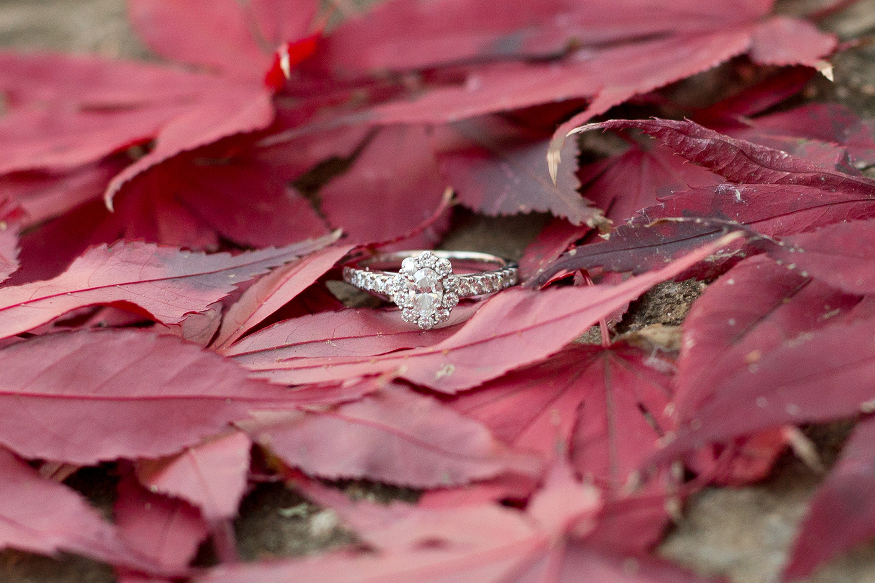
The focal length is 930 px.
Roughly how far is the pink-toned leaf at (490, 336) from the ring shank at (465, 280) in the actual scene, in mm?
That's roughly 20 millimetres.
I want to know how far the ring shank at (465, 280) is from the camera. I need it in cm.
10.9 centimetres from the camera.
